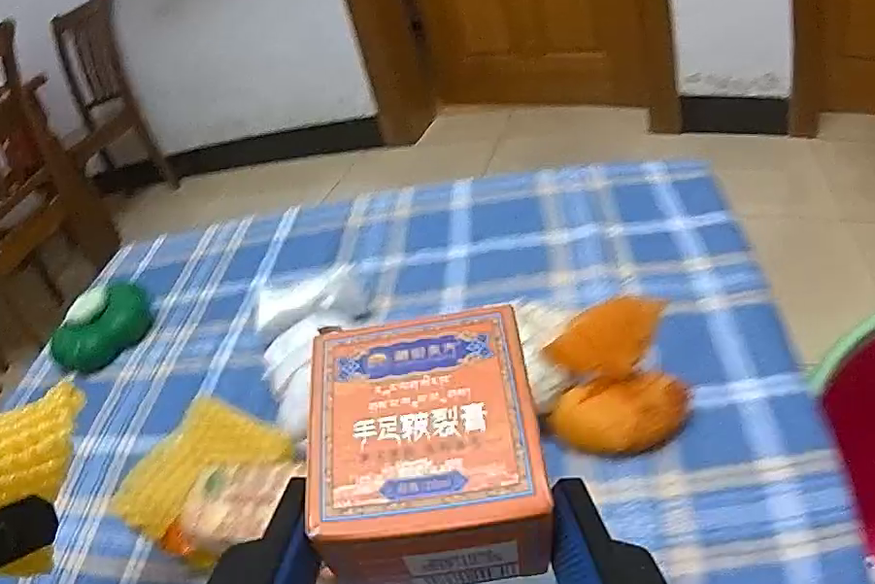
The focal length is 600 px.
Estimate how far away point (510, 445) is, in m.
0.103
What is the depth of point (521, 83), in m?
1.960
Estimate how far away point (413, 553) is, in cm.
10.2
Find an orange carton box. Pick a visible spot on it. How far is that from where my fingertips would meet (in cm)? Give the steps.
Where the fingertips would meet: at (437, 507), depth ≈ 12.9 cm
Orange carton box: at (428, 489), depth ≈ 10.1 cm
Ahead = object depth − fingertip depth = 10.1 − 12.9 = -2.8 cm
Right of the fingertips ≈ -0.2 cm
Down from the fingertips ≈ -1.1 cm
Distance = √(ahead² + right² + down²) = √((-2.8)² + (-0.2)² + (-1.1)²) = 3.0 cm
